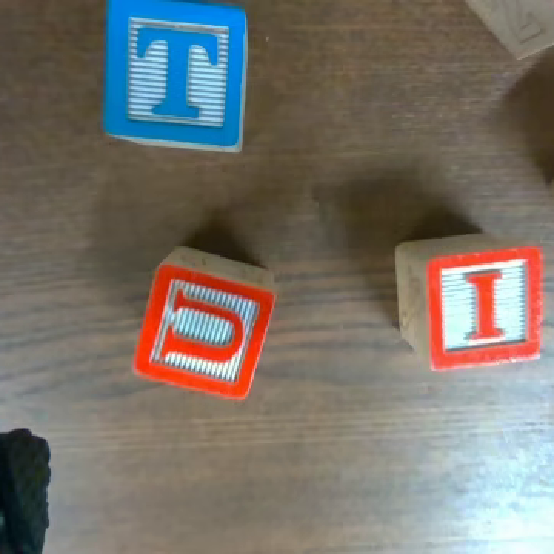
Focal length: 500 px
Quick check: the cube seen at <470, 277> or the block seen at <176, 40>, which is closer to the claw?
My pick is the cube.
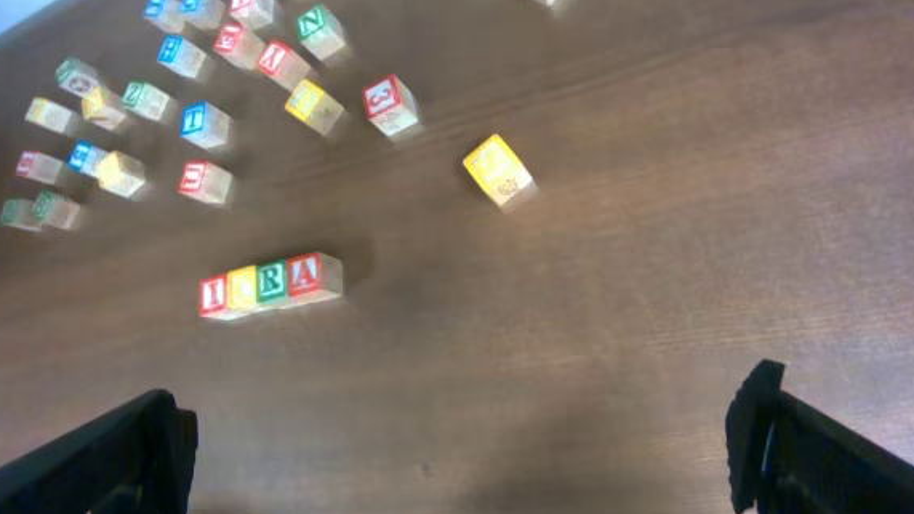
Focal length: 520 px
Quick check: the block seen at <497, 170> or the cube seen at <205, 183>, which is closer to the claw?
My pick is the block.
